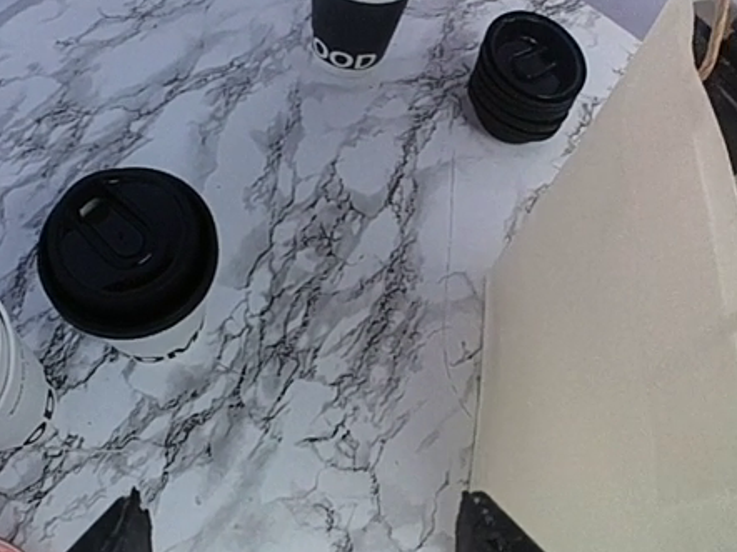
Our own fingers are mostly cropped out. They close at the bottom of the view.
The arm's lateral step to align the jaws with the round black lid near 532,55 is 0.193 m right.
The approach depth from the fingertips to the round black lid near 532,55 is about 0.385 m.
